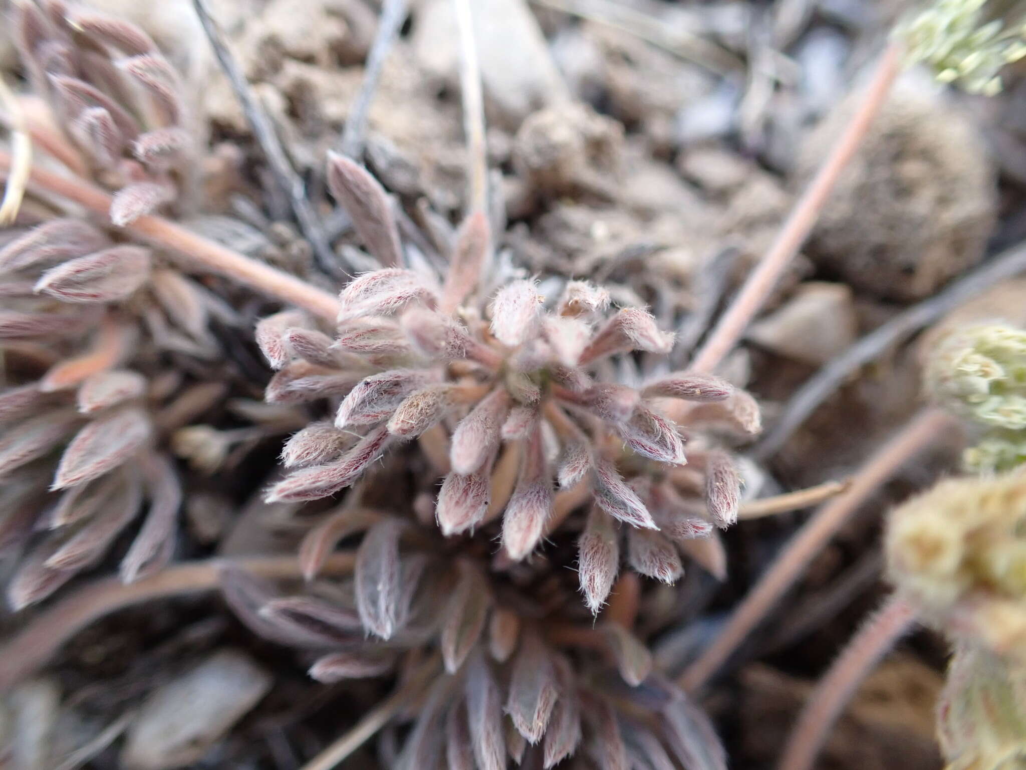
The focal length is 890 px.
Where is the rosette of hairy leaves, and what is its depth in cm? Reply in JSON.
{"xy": [503, 402], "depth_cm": 4.5}
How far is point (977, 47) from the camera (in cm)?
5.0
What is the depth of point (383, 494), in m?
0.058
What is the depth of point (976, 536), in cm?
3.8
